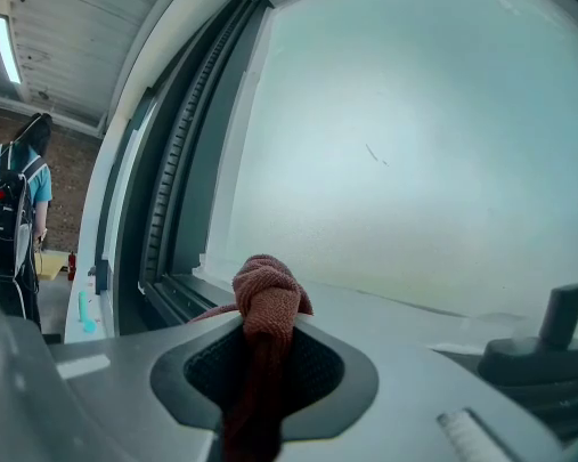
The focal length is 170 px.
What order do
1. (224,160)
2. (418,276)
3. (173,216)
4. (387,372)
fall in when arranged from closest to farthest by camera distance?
(387,372), (418,276), (173,216), (224,160)

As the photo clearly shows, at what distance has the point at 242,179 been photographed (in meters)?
0.228

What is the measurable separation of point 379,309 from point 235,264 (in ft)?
0.548

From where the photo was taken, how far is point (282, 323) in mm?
78

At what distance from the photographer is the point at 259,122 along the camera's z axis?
22.9cm

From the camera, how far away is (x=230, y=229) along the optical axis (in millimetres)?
225

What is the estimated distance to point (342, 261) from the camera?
14.7 cm

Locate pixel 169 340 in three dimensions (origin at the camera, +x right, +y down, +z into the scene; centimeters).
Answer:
(-4.8, 4.6, 5.4)

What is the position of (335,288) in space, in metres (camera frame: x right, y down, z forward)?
(0.042, 0.050, 0.146)

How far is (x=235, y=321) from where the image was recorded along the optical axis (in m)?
0.085

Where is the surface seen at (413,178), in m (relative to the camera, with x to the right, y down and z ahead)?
(0.104, -0.043, 0.126)

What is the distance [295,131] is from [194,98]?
17.8 cm

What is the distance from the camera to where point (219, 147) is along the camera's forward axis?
0.818 feet

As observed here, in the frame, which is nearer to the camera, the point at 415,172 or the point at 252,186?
the point at 415,172

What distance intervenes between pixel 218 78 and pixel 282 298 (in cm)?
35.6

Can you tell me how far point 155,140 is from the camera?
196 mm

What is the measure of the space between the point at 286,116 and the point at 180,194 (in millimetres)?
179

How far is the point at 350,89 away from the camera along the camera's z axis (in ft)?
0.532

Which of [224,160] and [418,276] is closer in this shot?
[418,276]

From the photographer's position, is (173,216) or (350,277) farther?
(173,216)

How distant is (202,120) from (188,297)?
0.254 metres

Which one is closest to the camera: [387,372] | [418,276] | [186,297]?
[387,372]

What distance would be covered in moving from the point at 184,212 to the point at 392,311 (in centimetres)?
26.1
